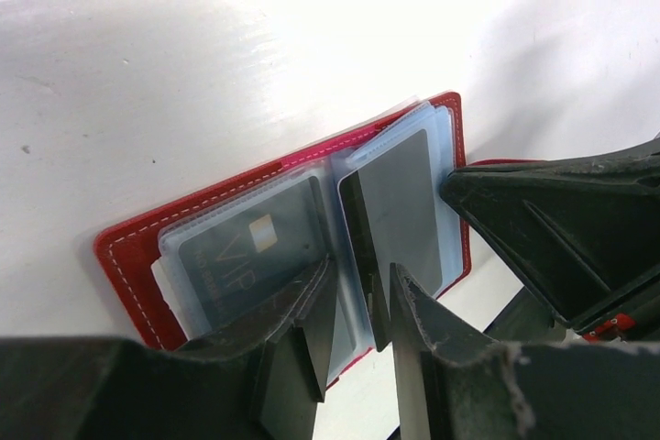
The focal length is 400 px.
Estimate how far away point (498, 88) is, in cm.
21.5
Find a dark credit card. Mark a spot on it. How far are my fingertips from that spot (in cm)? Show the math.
Where the fingertips would meet: pixel (360, 268), depth: about 14.9 cm
Dark credit card: pixel (245, 257), depth: about 12.4 cm
Ahead = object depth - fingertip depth = 12.4 - 14.9 = -2.5 cm
Right of the fingertips: about -3.5 cm
Down from the fingertips: about -0.6 cm
Total distance = sqrt(ahead^2 + right^2 + down^2) = sqrt((-2.5)^2 + (-3.5)^2 + (-0.6)^2) = 4.3 cm
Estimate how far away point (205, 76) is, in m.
0.109
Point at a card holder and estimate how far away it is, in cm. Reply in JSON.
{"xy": [223, 229], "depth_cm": 11.7}
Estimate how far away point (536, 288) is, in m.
0.169
